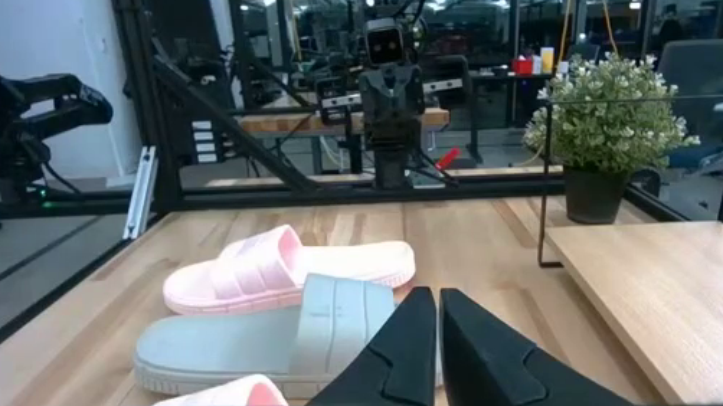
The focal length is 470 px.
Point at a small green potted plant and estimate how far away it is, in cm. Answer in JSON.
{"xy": [614, 137], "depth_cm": 56.0}
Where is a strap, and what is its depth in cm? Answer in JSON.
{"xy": [349, 305], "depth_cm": 35.9}
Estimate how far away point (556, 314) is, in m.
0.441
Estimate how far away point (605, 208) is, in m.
0.642
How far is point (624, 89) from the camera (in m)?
0.563
